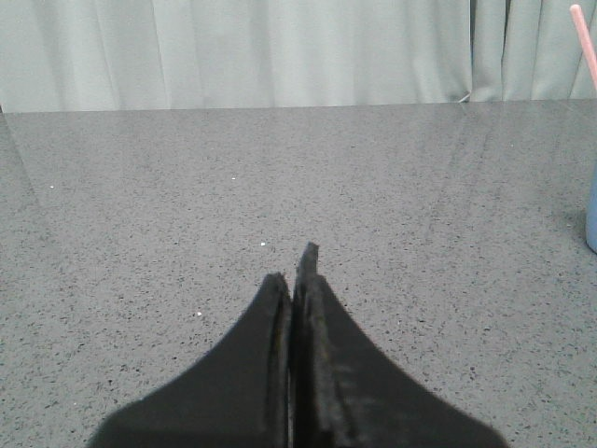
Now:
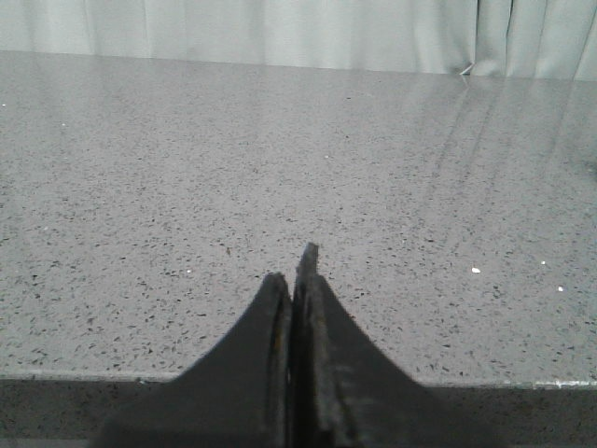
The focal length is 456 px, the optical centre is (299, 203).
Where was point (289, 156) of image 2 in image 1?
[301, 228]
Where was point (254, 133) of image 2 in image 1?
[269, 202]
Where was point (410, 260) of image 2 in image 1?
[404, 344]
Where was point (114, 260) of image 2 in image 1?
[168, 361]
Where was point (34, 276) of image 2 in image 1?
[110, 382]
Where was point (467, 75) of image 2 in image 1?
[466, 102]
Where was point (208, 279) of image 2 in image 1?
hidden
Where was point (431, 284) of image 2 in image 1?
[420, 369]
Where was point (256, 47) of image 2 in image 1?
[266, 91]
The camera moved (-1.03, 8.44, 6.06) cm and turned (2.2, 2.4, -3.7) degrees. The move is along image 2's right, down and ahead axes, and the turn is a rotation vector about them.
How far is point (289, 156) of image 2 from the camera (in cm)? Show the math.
Match in image 1: (301, 228)
Lens distortion: small
Without the rotation = (301, 228) rotated by (-2.2, -2.4, 3.7) degrees = (280, 245)
Parallax in y = 245 - 156 = 89 px
Pixels from centre = 245 - 203 = 42 px
Depth = (focal length * move down - pixels from centre * move ahead) / parallax = (456 * 8.44 - 42 * 6.06) / 89 = (3848.64 - 254.52) / 89 = 3594.12 / 89 = 40.4 cm
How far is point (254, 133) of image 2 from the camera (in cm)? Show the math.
Match in image 1: (269, 202)
Lens distortion: small
Without the rotation = (269, 202) rotated by (-2.2, -2.4, 3.7) degrees = (249, 217)
Parallax in y = 217 - 133 = 84 px
Pixels from centre = 217 - 203 = 14 px
Depth = (focal length * move down - pixels from centre * move ahead) / parallax = (456 * 8.44 - 14 * 6.06) / 84 = (3848.64 - 84.84) / 84 = 3763.8 / 84 = 44.8 cm
